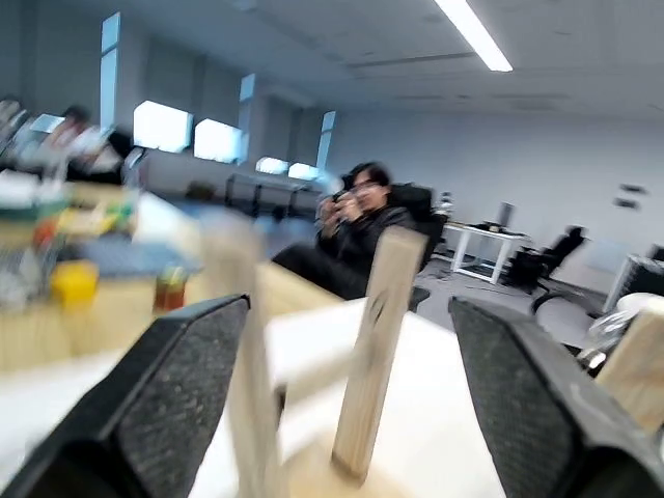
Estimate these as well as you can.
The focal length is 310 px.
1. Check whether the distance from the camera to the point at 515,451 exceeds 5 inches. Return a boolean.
false
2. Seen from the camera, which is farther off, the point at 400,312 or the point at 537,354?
the point at 400,312
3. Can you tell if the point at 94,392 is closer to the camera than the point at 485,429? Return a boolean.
true
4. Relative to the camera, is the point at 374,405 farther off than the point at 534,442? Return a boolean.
true
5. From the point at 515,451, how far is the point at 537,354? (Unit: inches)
0.8 inches
